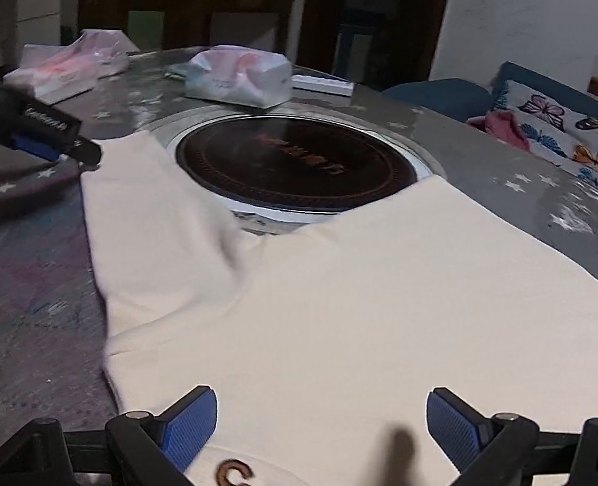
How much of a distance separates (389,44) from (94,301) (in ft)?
12.96

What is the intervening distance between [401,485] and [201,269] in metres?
0.15

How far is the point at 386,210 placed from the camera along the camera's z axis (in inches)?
12.50

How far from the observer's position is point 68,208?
29.4 centimetres

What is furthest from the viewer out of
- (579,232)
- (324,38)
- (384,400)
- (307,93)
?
(324,38)

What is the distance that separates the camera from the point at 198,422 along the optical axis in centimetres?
10.9

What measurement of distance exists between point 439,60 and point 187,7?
4.428 feet

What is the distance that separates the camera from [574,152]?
144.9 centimetres

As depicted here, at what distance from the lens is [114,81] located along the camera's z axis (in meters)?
0.61

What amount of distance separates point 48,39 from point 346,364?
448.2cm

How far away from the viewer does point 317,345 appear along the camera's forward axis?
0.19 m

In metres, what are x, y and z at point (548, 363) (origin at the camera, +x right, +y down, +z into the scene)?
(0.141, 0.065, 0.205)

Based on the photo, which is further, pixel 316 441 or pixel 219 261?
pixel 219 261

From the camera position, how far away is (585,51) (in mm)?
1506

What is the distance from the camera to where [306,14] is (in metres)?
2.35

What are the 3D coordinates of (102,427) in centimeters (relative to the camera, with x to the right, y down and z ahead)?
(-8.5, 7.6, 15.6)

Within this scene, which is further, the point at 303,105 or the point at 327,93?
the point at 327,93

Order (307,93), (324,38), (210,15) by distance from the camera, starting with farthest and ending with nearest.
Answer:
(324,38) > (210,15) > (307,93)

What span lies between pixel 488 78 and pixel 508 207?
1.81 meters

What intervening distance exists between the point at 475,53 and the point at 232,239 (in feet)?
6.75

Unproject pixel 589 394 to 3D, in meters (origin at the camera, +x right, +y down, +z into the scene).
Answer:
(0.162, 0.081, 0.187)

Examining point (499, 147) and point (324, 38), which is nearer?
point (499, 147)

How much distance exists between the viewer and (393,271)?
0.25 m
